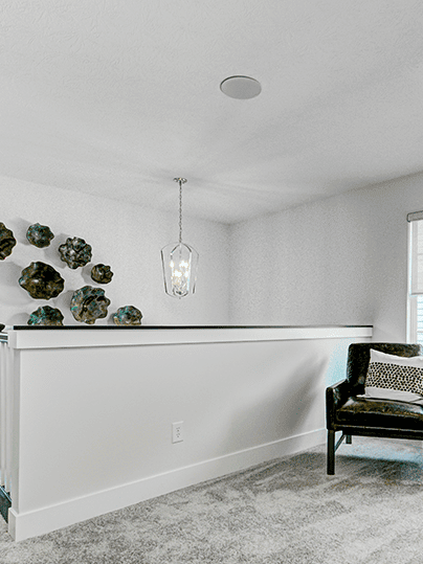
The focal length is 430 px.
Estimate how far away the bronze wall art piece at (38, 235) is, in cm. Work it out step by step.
Edge pixels: (27, 229), (50, 241)
Real size ≈ 24.9 cm
Size in the image = √((50 - 27)² + (241 - 229)²) = 26 px
Distance = focal length × real size / size in the image = 430 × 24.9 / 26 = 411.8 cm
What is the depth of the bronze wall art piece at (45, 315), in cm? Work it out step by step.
Edge pixels: (29, 316), (63, 317)
Real size ≈ 33.0 cm
Size in the image = √((63 - 29)² + (317 - 316)²) = 34 px
Distance = focal length × real size / size in the image = 430 × 33.0 / 34 = 417.4 cm
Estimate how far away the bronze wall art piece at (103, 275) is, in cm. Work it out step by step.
Edge pixels: (90, 273), (113, 273)
Real size ≈ 24.9 cm
Size in the image = 113 - 90 = 23 px
Distance = focal length × real size / size in the image = 430 × 24.9 / 23 = 465.5 cm
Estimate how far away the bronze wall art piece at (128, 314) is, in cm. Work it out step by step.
Edge pixels: (111, 317), (142, 317)
Real size ≈ 34.2 cm
Size in the image = 142 - 111 = 31 px
Distance = focal length × real size / size in the image = 430 × 34.2 / 31 = 474.4 cm
